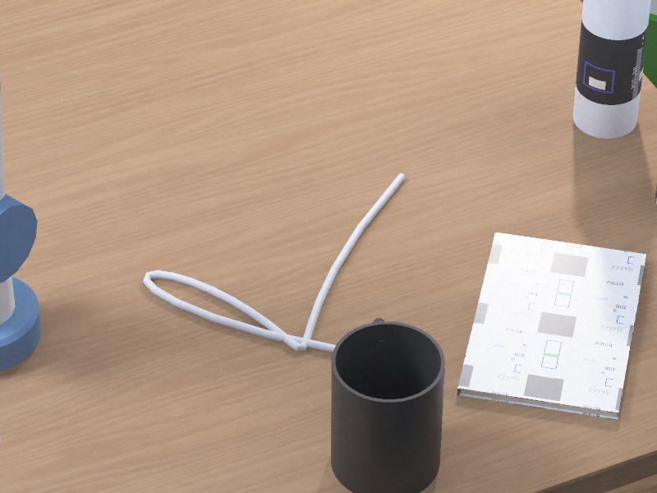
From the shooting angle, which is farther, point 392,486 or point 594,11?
point 594,11

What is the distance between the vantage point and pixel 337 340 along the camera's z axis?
7.014 feet

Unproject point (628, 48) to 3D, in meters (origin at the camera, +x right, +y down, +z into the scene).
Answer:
(0.269, -0.178, 2.264)

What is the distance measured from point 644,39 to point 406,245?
28.8 centimetres

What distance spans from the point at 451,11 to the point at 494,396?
526 millimetres

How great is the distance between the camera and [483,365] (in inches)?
82.86

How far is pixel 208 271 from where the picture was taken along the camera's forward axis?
7.217 feet

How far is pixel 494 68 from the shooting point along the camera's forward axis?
7.903 feet

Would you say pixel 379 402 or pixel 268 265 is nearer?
pixel 379 402

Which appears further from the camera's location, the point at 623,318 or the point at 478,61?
the point at 478,61

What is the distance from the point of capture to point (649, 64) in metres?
3.31

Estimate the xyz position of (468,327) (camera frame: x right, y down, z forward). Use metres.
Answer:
(0.119, 0.069, 2.150)

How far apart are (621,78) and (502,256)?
214 millimetres

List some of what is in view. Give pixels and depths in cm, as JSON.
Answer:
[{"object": "mug", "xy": [387, 428], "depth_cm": 194.9}]

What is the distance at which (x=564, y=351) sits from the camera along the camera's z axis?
2.12m

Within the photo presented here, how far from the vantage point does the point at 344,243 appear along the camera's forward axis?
7.306ft

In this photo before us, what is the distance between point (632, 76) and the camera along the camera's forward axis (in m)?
2.29

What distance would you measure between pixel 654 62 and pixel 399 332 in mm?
1397
